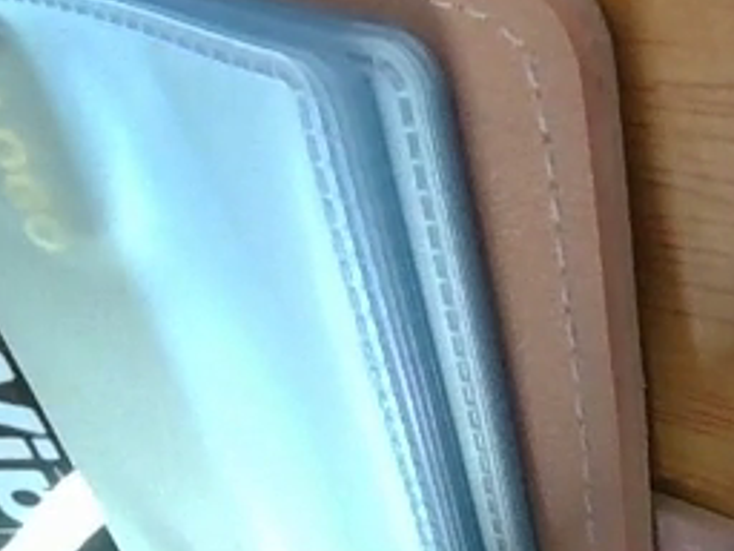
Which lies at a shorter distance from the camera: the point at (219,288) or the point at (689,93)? the point at (689,93)
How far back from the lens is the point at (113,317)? 4.0 in
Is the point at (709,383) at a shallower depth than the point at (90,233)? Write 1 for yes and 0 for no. 1
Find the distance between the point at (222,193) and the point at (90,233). 0.9 in
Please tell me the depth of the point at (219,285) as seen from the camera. 3.4 in
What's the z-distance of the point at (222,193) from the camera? 3.2 in
